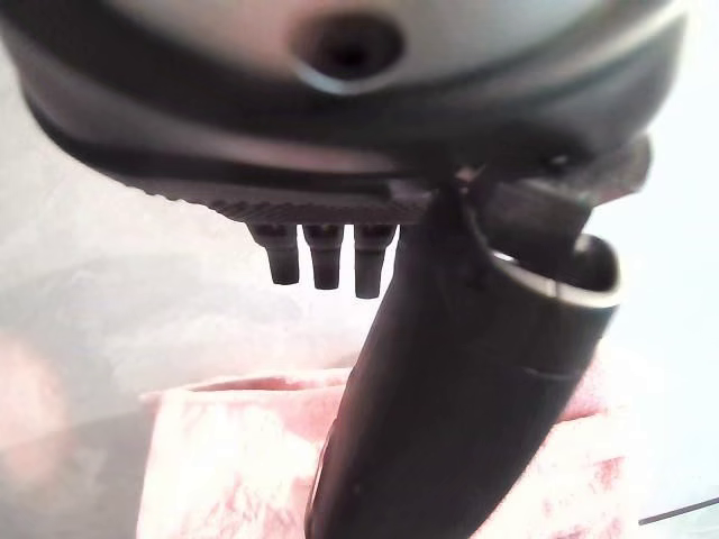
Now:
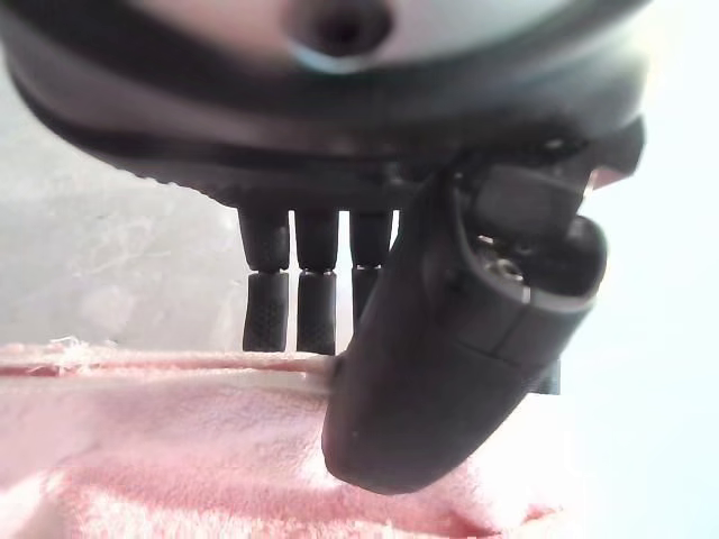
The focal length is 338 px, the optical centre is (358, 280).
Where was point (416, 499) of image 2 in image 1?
[284, 393]
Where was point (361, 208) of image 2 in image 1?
on the gripper
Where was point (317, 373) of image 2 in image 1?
moved
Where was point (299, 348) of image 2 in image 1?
moved
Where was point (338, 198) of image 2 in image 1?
on the gripper
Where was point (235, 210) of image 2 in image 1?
moved
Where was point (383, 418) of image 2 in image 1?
on the gripper
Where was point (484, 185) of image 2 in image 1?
on the gripper
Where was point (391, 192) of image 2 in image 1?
on the gripper
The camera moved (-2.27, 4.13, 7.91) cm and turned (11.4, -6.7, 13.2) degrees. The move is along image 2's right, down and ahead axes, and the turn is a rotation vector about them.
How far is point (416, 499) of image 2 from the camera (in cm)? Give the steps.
Same point in image 1: (284, 393)
Lens distortion: small
Without the rotation = (284, 393) rotated by (-11.4, 6.7, -13.2) degrees = (357, 482)
Parallax in x = 357 − 416 = -59 px
Pixels from centre = 357 − 358 = -1 px
Depth = (focal length × move right − pixels from centre × move ahead) / parallax = (338 × (-2.27) − (-1) × 7.91) / (-59) = (-767.26 − (-7.91)) / (-59) = -759.35 / (-59) = 12.9 cm
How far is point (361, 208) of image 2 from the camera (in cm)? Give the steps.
Same point in image 1: it moves with the camera, so can't triangulate
Depth ≈ 7.4 cm
